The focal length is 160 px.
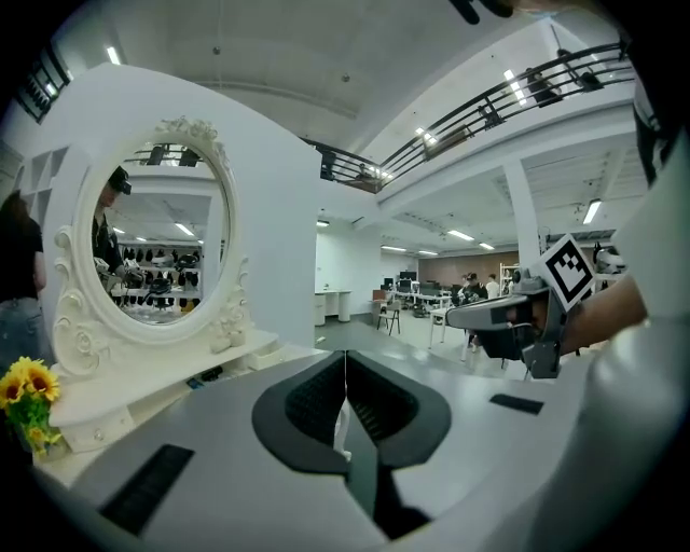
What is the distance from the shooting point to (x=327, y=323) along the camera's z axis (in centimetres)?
392.1

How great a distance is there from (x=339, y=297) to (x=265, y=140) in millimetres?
3672

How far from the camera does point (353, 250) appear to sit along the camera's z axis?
178.85 inches

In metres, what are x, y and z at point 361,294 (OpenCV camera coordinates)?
(0.508, 0.583, 4.670)

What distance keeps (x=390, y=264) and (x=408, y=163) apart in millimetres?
3173

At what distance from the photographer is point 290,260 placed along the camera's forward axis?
0.982m

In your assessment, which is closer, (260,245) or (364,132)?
(260,245)

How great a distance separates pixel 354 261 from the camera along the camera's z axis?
4.561 metres

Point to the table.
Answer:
(162, 383)

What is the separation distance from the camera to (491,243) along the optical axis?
15.271ft

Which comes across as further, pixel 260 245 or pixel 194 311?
pixel 260 245

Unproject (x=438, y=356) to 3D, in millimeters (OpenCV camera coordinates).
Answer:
(1716, 1491, 2547)

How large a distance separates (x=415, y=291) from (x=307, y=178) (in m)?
5.354

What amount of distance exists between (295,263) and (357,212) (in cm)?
263.9

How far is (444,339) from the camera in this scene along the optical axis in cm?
334.6

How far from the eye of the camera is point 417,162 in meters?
2.782

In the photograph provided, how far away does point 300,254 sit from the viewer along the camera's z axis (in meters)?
1.015
